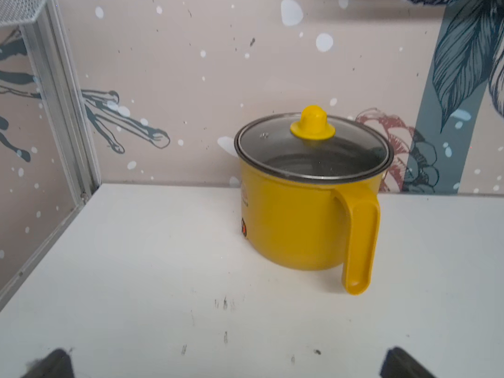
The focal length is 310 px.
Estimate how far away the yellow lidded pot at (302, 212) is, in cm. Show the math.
Actual span ≈ 14.1 cm
Edges: (240, 183), (380, 209)
Span in the image = √((380 - 240)² + (209 - 183)²) = 142 px
Distance = focal length × actual span / span in the image = 310 × 14.1 / 142 = 30.8 cm
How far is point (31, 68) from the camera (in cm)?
45.4
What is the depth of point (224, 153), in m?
0.533
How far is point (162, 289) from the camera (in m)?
0.347
